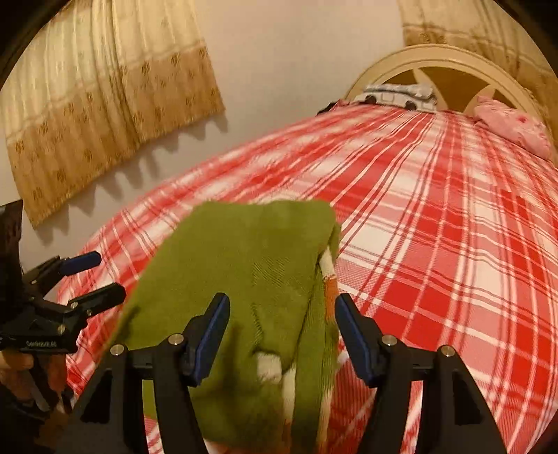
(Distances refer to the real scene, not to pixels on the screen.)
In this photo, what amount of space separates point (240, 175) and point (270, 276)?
0.342 metres

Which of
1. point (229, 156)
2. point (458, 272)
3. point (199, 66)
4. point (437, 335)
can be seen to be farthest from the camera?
point (199, 66)

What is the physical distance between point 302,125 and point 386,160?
500 millimetres

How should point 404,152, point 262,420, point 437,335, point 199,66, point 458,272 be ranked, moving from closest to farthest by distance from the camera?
point 262,420, point 437,335, point 458,272, point 404,152, point 199,66

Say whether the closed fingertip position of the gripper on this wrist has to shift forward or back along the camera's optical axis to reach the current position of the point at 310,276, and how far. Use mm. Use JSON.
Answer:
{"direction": "forward", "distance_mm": 30}

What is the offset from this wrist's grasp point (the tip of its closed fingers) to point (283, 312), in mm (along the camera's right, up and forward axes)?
(0, -12, 10)

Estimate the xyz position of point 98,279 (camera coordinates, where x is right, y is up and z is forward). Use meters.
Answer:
(-0.326, -0.070, 0.277)

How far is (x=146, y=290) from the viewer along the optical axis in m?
0.175

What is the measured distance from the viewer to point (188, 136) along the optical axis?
125.0cm

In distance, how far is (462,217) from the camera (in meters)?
0.226

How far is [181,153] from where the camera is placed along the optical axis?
1266mm

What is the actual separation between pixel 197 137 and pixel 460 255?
5.078ft

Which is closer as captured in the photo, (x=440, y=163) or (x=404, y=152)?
(x=440, y=163)

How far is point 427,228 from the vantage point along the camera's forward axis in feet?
0.744

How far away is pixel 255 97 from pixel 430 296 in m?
1.810

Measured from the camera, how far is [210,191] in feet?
1.373

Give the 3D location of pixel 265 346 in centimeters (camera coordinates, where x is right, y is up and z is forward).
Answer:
(-1.0, -6.5, 12.0)

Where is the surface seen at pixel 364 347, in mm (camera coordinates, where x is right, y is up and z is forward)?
(31, -40, 70)

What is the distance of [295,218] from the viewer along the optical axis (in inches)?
8.29

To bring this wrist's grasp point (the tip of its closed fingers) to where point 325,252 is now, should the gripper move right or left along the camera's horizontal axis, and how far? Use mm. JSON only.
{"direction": "right", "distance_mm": 36}

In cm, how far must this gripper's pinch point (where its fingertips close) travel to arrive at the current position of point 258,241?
8.3

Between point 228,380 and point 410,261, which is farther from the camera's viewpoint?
point 410,261

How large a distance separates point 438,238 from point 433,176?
18.1 cm

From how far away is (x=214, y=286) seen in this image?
17.1 cm

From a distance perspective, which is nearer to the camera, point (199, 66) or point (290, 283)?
point (290, 283)

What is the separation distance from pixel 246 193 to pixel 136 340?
0.982 feet

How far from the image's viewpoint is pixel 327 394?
104 mm
